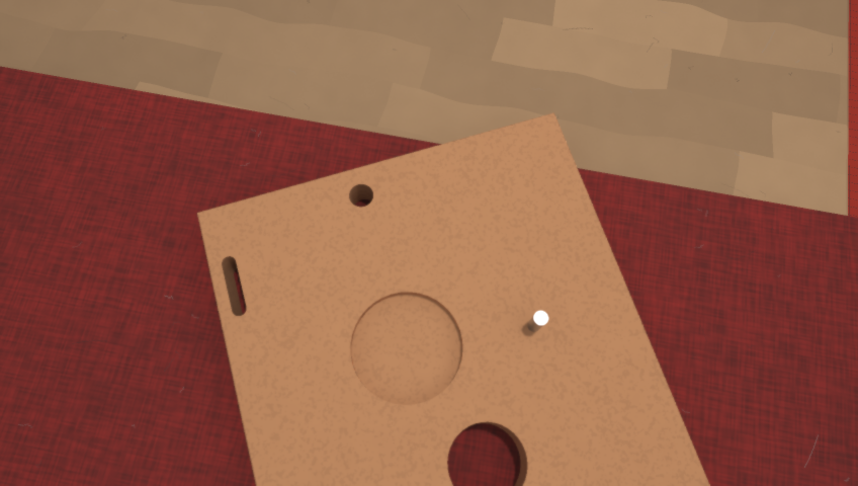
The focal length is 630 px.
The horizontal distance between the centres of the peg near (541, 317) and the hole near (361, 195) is 9 centimetres.
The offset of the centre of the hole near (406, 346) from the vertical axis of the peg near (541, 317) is 5 centimetres.
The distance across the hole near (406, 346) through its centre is 4 centimetres.
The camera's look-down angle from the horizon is 72°.
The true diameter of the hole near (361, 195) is 1 centimetre.
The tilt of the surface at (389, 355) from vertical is 90°.
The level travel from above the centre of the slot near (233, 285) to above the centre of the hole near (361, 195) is 6 centimetres.
